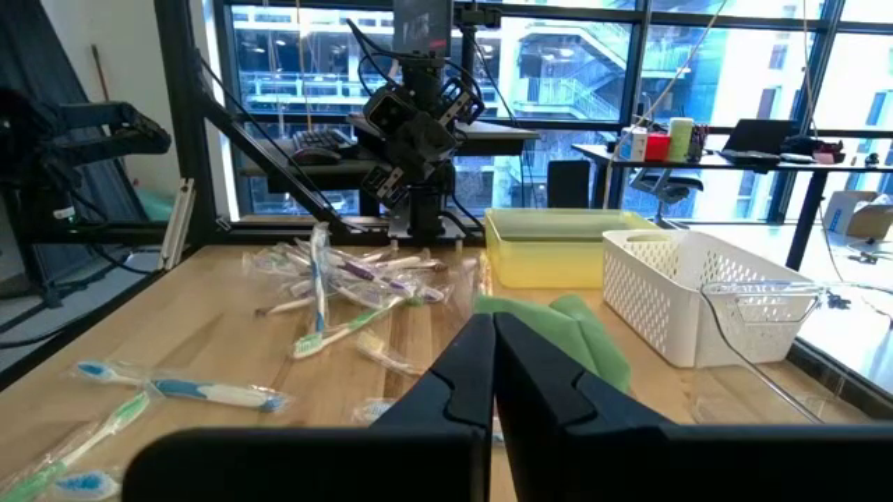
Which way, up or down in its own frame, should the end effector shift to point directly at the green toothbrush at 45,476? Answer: down
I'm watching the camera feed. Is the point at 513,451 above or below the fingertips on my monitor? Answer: below
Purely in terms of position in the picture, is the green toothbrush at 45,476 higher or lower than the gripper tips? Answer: lower
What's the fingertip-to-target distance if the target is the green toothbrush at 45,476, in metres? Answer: 0.351 meters
